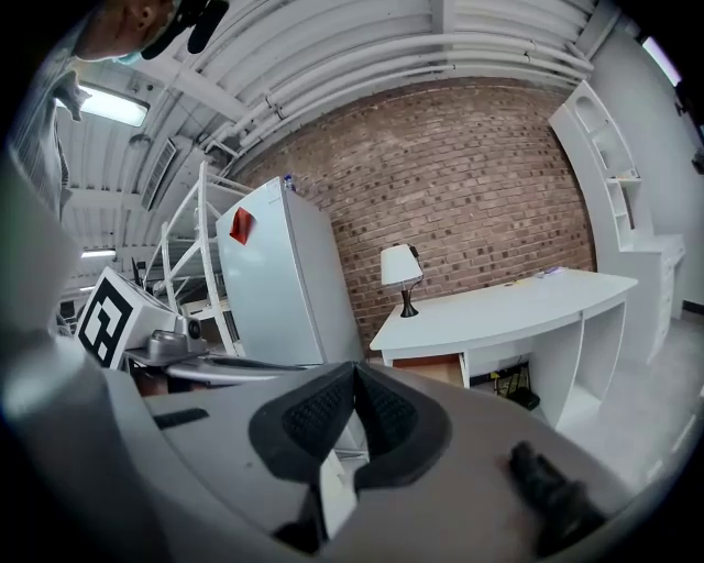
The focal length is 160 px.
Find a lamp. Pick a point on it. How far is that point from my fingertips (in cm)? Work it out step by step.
Where the fingertips would meet: at (346, 354), depth ~ 10.7 cm
Lamp: at (399, 261), depth ~ 76.7 cm
Ahead = object depth - fingertip depth = 76.7 - 10.7 = 66.0 cm
Right of the fingertips ~ 21.0 cm
Down from the fingertips ~ -12.8 cm
Total distance = sqrt(ahead**2 + right**2 + down**2) = sqrt(66.0**2 + 21.0**2 + (-12.8)**2) = 70.4 cm
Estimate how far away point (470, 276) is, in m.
0.987
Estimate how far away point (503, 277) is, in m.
0.915
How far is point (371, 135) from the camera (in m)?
1.066
